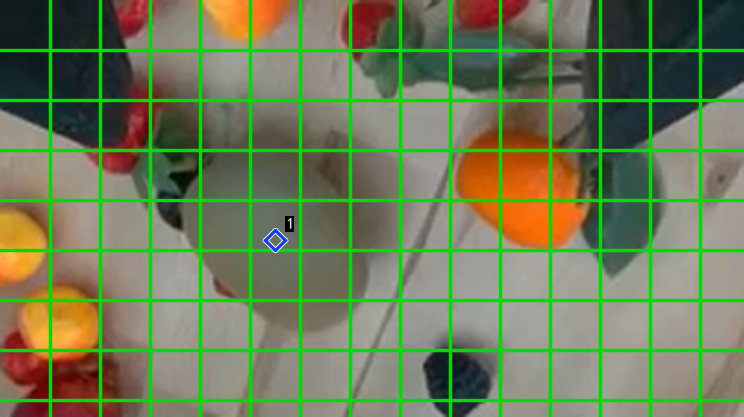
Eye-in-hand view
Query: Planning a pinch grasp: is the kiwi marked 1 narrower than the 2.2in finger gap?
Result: no
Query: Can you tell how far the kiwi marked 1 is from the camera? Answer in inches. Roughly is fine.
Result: 13in
